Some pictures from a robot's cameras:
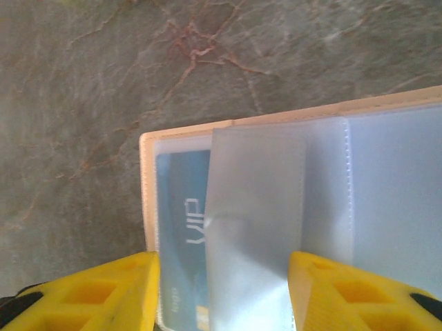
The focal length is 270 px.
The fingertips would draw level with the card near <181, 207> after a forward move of 0.036 metres.
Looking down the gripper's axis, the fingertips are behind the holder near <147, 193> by 0.062 metres.
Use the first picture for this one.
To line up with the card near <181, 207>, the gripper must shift left.
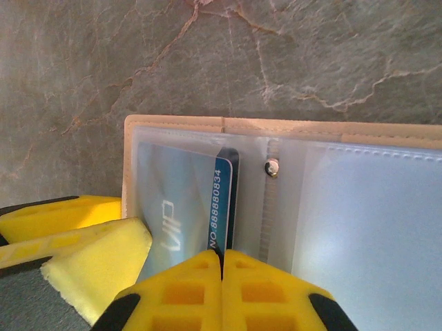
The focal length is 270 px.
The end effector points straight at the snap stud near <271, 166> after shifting 0.016 metres right and 0.032 metres up.
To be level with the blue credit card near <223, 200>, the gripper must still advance 0.006 metres.
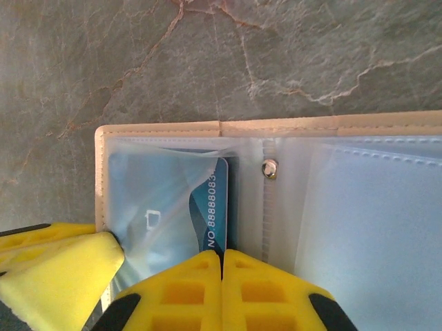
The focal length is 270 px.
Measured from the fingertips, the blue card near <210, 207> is 0.021 metres away.
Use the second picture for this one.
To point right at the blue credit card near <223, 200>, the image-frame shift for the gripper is up.
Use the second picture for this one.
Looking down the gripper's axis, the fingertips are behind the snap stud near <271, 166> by 0.013 metres.
